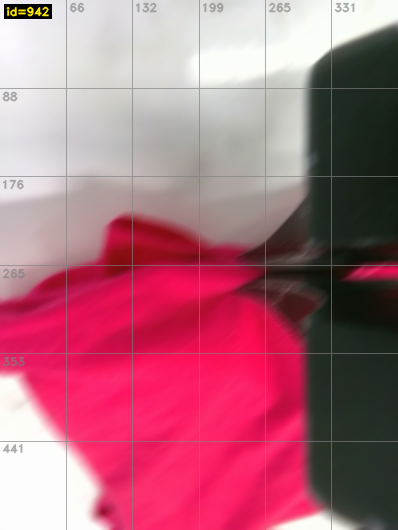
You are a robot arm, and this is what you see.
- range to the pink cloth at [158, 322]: 14 centimeters
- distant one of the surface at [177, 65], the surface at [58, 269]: the surface at [58, 269]
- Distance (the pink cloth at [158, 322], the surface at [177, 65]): 10 centimeters
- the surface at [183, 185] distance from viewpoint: 14 centimeters
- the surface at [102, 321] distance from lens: 14 centimeters
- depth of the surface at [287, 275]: 9 centimeters
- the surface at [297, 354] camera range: 17 centimeters
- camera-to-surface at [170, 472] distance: 19 centimeters
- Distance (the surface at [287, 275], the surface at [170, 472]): 16 centimeters
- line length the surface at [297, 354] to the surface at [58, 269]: 13 centimeters
